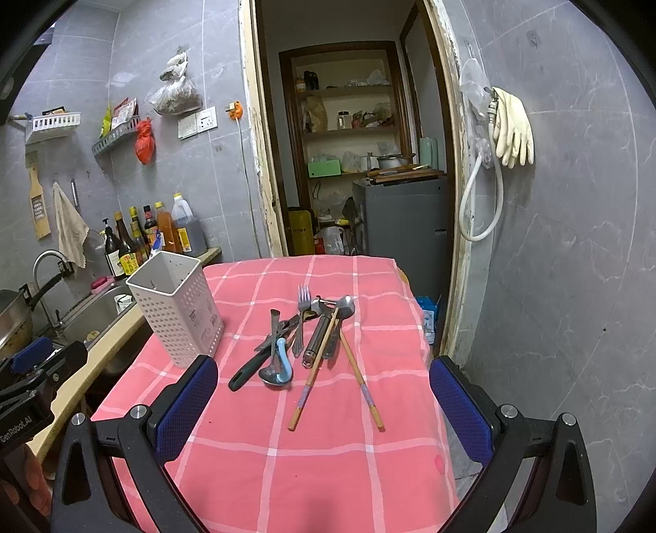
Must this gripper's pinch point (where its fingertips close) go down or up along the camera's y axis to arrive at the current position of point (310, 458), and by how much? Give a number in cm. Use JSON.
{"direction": "down", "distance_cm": 13.9}

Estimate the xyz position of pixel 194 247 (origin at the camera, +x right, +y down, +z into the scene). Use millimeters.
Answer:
(-474, -139, 829)

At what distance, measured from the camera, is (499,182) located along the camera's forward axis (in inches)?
23.42

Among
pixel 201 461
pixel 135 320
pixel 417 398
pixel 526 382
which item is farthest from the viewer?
pixel 526 382

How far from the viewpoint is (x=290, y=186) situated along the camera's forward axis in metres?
1.911

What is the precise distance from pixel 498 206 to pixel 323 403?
787 millimetres

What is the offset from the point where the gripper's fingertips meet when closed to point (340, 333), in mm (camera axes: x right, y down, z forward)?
(24, 37, 255)

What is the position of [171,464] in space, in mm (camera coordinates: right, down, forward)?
(-176, 206, 195)

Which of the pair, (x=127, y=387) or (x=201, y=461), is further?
(x=127, y=387)

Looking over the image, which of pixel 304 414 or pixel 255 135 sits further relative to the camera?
pixel 255 135

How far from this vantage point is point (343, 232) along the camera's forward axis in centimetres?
181.8

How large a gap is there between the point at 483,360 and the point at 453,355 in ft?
0.632

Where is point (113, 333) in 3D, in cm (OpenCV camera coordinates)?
(-50.2, 11.4, 43.7)

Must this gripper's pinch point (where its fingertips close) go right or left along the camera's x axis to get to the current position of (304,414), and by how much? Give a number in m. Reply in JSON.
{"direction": "left", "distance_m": 0.024}

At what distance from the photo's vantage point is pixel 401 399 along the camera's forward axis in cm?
26.6

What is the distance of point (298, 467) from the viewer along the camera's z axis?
204mm

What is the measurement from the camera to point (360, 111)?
1.709 metres

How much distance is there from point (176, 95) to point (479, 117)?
1.005 m

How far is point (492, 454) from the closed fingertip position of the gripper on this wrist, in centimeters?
9.4

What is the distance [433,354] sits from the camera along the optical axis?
1265 mm

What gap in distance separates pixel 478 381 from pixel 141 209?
5.549ft

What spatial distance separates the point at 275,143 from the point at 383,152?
1310 millimetres

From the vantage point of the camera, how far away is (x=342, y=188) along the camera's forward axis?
2005 millimetres

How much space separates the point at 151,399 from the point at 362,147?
2133mm

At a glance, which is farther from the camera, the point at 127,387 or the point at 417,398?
the point at 127,387

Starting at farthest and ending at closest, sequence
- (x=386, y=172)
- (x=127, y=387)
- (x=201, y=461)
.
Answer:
(x=386, y=172), (x=127, y=387), (x=201, y=461)

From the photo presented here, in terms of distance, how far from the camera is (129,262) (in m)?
0.732
